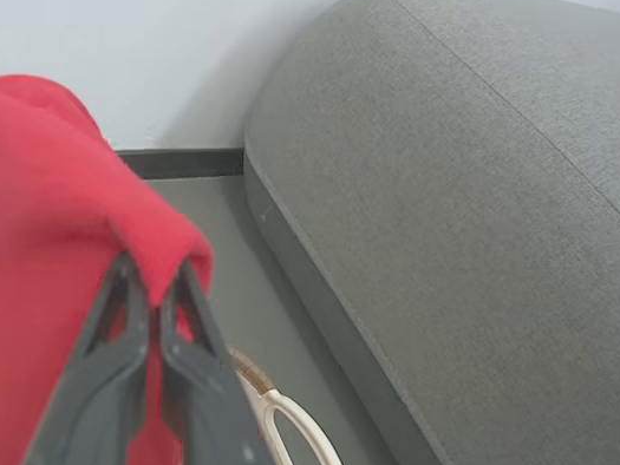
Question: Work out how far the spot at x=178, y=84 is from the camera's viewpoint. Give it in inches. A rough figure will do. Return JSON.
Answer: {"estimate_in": 25}

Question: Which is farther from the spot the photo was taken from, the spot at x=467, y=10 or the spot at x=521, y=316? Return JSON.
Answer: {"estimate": "spot at x=467, y=10"}

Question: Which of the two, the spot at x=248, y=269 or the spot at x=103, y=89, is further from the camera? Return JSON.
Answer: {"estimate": "spot at x=248, y=269"}

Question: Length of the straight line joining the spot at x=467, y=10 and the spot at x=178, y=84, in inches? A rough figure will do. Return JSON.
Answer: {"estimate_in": 11}

